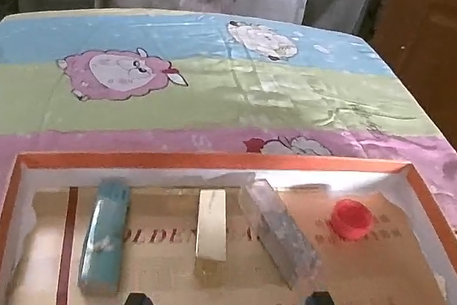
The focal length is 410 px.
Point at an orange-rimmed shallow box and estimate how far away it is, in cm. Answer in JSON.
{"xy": [2, 239], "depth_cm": 20.3}
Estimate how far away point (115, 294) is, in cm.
21.4
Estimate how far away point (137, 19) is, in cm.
47.9
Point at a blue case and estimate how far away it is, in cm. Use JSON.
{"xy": [105, 241], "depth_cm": 22.6}
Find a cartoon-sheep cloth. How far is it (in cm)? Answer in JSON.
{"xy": [288, 99], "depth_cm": 39.8}
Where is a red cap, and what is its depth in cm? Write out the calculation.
Location: (352, 219)
Opposite edges: (330, 213), (373, 229)
Size in the image = sqrt((373 - 330)^2 + (229 - 213)^2) = 46 px
Real size: about 3.3 cm
Distance = focal length * real size / size in the image = 410 * 3.3 / 46 = 29.4 cm
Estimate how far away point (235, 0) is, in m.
1.403
